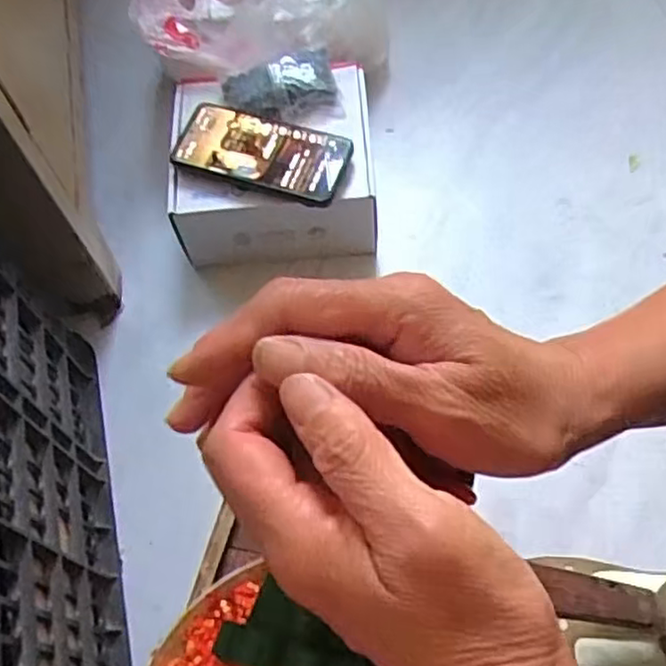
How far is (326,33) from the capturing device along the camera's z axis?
2.655ft

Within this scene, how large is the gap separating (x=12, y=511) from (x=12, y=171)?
0.253m

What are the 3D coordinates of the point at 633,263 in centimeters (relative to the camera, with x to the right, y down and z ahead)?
(31.1, -7.2, 71.7)

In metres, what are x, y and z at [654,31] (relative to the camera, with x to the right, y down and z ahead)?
(0.411, -0.384, 0.892)

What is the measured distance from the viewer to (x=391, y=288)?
240 millimetres

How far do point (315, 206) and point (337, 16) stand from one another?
26.7 centimetres

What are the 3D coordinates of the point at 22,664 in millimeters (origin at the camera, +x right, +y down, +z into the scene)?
(-183, 195, 412)

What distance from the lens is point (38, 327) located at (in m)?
0.591

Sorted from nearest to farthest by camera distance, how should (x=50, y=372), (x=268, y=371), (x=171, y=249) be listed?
(x=268, y=371), (x=50, y=372), (x=171, y=249)

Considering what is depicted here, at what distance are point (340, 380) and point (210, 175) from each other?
0.496 m

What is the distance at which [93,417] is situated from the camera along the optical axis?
66.3 centimetres

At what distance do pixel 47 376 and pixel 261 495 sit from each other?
1.429 feet

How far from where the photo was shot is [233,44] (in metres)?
0.825

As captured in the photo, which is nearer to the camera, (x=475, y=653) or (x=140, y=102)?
(x=475, y=653)

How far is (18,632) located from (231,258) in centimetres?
42.4

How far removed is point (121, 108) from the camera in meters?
0.842

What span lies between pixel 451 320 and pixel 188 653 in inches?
9.41

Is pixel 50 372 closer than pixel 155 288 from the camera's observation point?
Yes

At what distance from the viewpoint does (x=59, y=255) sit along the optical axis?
2.018ft

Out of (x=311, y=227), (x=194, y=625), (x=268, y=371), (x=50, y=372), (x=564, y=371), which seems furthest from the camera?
(x=311, y=227)

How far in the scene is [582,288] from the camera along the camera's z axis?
70.5 cm

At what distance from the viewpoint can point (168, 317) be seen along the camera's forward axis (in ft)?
2.489

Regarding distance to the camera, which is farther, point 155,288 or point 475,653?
point 155,288
